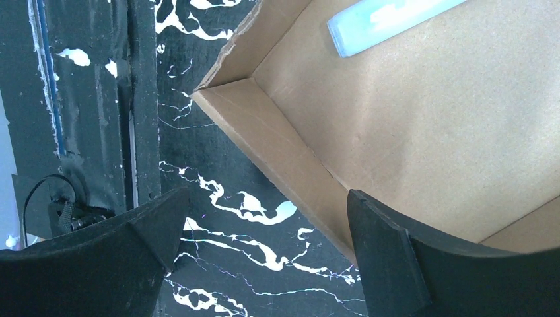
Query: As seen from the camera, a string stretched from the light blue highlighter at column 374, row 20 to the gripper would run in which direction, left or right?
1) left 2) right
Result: 1)
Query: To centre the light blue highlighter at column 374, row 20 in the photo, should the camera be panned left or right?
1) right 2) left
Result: 1)
